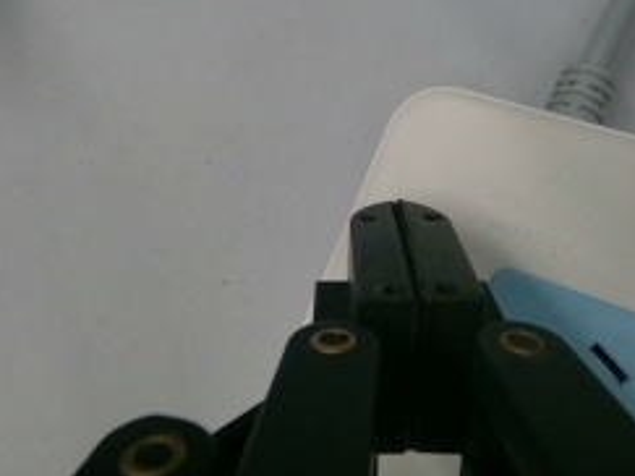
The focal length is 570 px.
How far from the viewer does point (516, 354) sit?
0.217 feet

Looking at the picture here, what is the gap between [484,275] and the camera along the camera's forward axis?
0.353 feet

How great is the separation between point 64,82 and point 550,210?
0.518 ft

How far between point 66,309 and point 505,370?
139 millimetres

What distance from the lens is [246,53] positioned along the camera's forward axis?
6.67 inches

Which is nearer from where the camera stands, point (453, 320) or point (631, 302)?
point (453, 320)

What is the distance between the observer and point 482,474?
0.226 feet

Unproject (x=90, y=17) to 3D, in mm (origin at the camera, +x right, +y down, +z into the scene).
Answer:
(-77, -75, 191)

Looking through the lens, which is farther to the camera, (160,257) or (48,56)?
(48,56)

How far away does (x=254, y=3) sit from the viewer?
0.17 metres

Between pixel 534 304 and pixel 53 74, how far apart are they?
0.550 feet

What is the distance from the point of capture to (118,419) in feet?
0.51

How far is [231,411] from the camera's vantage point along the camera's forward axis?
0.15 meters

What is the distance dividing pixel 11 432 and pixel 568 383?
0.15 m

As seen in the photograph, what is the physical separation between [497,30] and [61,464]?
0.540 feet

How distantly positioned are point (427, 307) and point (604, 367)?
1.90 inches

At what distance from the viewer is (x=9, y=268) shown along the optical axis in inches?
6.91

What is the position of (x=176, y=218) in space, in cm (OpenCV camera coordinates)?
(-4.0, -0.6, 16.3)

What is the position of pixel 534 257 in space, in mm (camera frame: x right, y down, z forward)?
(41, 4, 106)

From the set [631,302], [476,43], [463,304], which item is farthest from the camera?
[476,43]

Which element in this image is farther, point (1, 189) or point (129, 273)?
point (1, 189)

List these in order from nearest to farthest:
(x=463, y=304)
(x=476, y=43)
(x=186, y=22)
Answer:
(x=463, y=304)
(x=476, y=43)
(x=186, y=22)

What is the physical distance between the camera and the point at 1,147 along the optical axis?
7.40 inches
